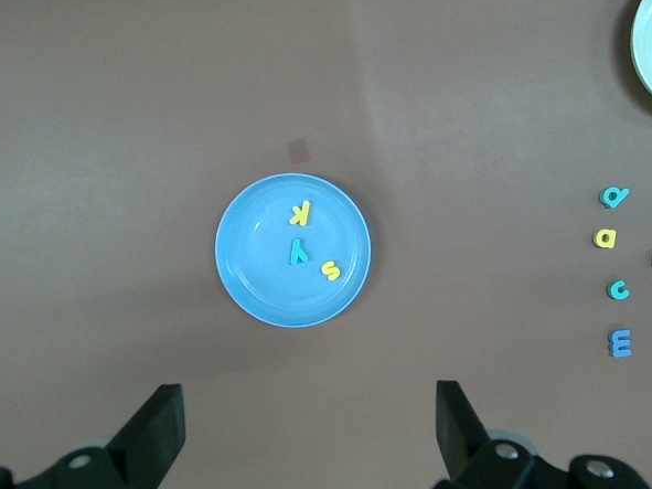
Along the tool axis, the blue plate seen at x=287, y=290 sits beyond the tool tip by 40 centimetres.
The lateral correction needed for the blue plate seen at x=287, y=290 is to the left.
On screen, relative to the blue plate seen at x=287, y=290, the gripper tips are lower.
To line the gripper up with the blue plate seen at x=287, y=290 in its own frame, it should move 6 centimetres left and 5 centimetres down.
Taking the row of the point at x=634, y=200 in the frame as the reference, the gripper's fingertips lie below it.
